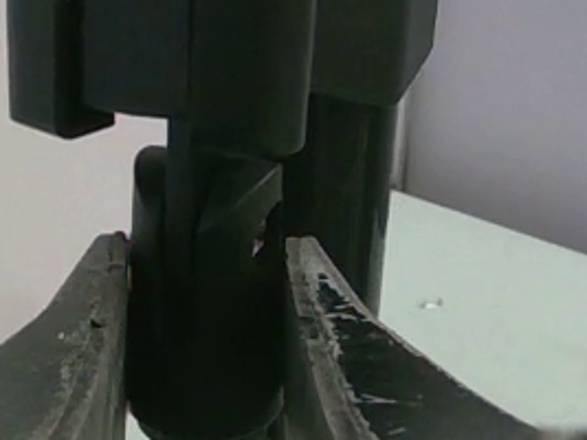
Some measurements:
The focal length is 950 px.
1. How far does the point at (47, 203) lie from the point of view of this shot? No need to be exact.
Approximately 59 centimetres.
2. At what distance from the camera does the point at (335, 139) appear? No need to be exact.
Approximately 16 centimetres.
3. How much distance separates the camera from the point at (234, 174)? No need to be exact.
Approximately 12 centimetres.
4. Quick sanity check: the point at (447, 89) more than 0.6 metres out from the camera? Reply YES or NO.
YES.
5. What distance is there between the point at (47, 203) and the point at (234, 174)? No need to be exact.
Approximately 49 centimetres.
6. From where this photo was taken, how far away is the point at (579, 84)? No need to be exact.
Approximately 81 centimetres.
